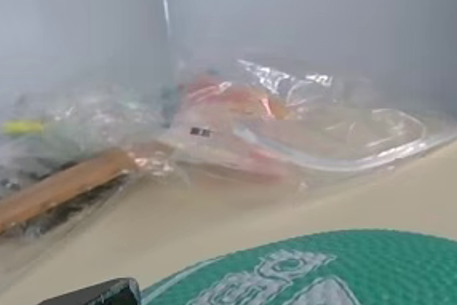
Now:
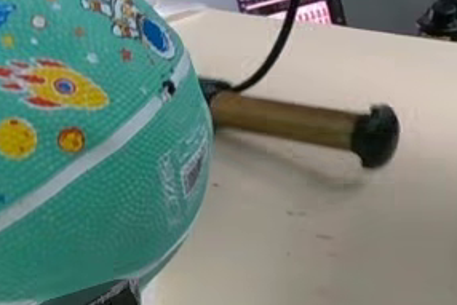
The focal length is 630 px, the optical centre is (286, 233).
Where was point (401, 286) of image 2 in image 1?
out of view
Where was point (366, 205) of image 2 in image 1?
out of view
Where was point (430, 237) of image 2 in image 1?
out of view
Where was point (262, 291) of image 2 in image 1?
out of view
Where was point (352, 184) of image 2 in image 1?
out of view
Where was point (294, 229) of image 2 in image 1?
out of view
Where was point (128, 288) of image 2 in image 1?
on the gripper
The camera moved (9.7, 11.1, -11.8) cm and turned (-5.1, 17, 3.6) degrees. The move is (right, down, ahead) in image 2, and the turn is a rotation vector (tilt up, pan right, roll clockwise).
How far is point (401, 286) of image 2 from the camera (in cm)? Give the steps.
Match in image 1: out of view, so can't triangulate
Estimated depth ≈ 33.3 cm
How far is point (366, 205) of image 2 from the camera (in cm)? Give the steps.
Match in image 1: out of view, so can't triangulate
Estimated depth ≈ 40.2 cm
